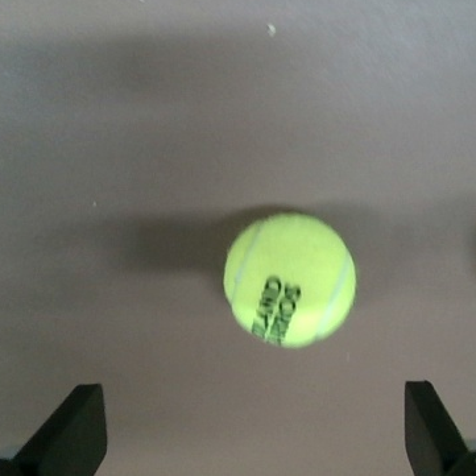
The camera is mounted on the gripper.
Looking at the picture, what's the actual width of the tennis ball at (290,270)? 0.06 metres
For this image, determine the depth of the tennis ball at (290,270). 0.23 metres
